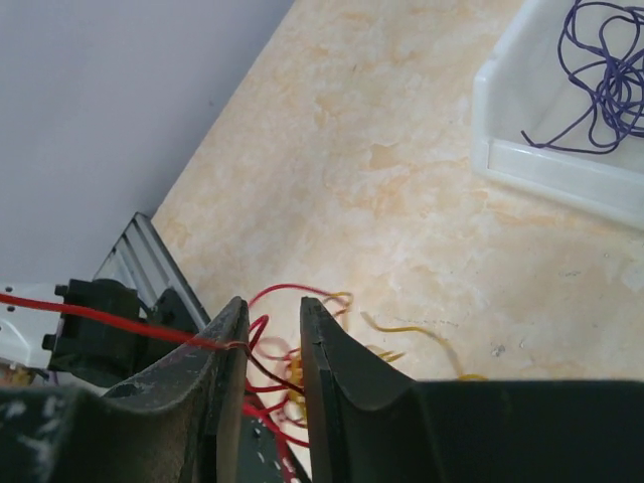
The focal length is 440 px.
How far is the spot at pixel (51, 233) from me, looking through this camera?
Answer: ~62.4 cm
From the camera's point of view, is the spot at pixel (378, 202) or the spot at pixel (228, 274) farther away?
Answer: the spot at pixel (228, 274)
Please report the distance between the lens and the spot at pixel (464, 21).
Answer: ~40.9 cm
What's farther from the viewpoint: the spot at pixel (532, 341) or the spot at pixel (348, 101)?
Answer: the spot at pixel (348, 101)
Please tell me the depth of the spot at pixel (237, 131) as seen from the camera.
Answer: ~58.8 cm
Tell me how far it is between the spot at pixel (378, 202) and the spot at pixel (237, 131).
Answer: ~28.1 cm
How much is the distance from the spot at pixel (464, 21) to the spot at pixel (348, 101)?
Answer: ~12.9 cm
